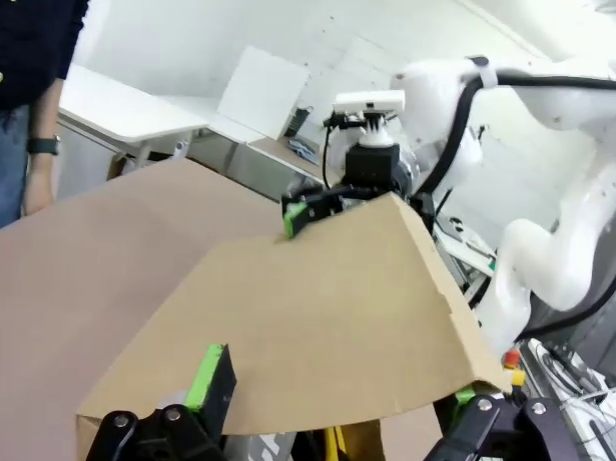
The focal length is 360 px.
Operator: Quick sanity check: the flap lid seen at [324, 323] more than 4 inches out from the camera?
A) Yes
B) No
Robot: A)
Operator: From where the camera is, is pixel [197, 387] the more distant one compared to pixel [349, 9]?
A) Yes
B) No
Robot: B)
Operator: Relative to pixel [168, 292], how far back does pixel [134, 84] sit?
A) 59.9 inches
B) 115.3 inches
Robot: A)
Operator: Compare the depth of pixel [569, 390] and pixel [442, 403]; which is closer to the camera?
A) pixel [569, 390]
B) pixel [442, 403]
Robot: B)
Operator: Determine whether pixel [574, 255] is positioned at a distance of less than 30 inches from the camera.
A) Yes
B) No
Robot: A)
